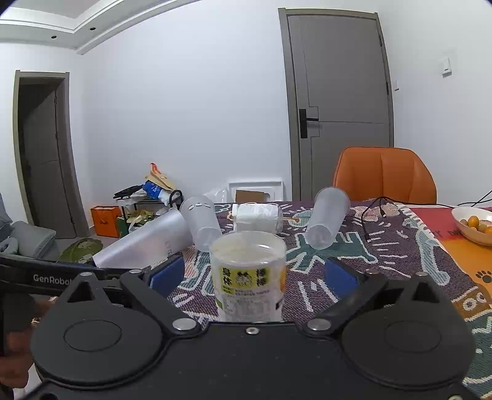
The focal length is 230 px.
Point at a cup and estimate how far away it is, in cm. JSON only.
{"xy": [332, 202], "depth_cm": 45.9}
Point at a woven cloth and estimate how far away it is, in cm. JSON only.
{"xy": [402, 247], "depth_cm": 36.2}
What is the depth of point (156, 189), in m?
1.854
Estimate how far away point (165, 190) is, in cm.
187.8
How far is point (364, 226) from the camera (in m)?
0.471
